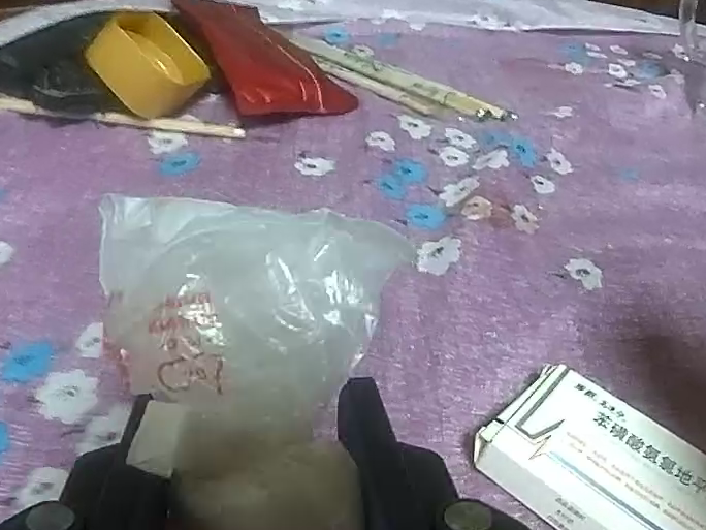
### distance from camera to the yellow box located at (152, 65)? Measure in inches.
roughly 14.1 in

### Quick one: is the yellow box located at (152, 65) under 1 in wide? True or false?
false

### How far back from the lens is the bench located at (575, 184)? Measure in inches.
roughly 13.0 in

